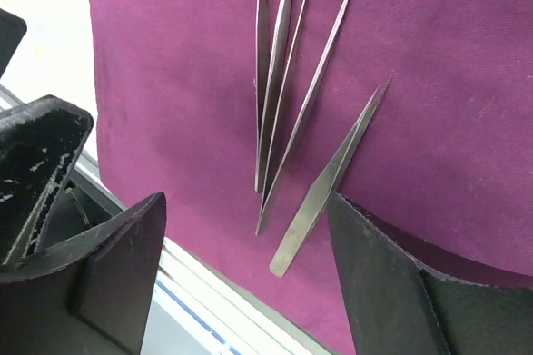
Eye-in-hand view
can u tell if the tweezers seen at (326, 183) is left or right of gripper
Right, I think.
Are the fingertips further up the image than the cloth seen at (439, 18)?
No.
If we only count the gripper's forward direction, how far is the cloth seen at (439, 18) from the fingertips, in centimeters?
About 3 cm.
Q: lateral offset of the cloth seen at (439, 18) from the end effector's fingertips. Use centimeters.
Roughly 6 cm to the right for the cloth seen at (439, 18).
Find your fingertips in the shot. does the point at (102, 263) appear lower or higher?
The point at (102, 263) is lower in the shot.
